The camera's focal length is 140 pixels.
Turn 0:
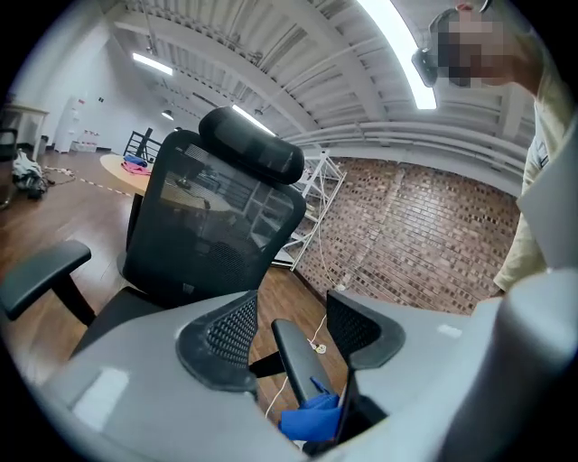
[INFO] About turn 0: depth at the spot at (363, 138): 1.75 m.
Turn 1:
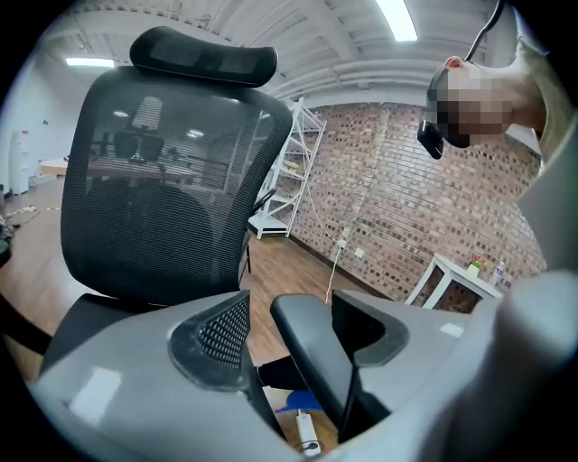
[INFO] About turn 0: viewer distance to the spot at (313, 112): 2.26 m.
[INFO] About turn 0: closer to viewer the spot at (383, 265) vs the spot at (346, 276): The spot at (383, 265).
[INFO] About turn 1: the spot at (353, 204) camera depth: 1.55 m.
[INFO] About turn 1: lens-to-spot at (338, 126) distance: 1.63 m.
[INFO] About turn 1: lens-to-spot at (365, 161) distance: 1.43 m.
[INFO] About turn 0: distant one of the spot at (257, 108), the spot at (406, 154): The spot at (257, 108).
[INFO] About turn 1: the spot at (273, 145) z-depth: 0.27 m.
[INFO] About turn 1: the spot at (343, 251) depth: 1.63 m.
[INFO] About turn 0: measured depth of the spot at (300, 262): 2.29 m.
